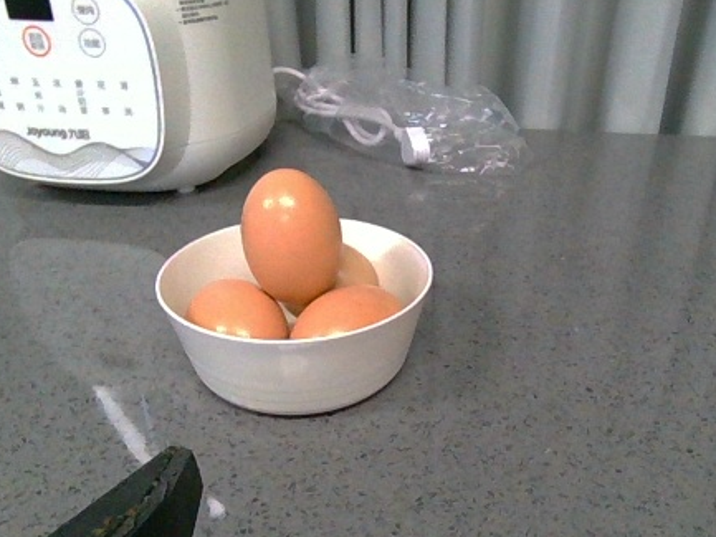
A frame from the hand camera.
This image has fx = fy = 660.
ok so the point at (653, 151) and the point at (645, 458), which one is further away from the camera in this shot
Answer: the point at (653, 151)
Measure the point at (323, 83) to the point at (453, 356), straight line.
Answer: 42.6 cm
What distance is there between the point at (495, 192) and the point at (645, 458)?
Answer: 30.3 cm
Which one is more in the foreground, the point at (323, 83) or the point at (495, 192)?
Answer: the point at (495, 192)
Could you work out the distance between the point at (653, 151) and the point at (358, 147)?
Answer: 28.2 cm
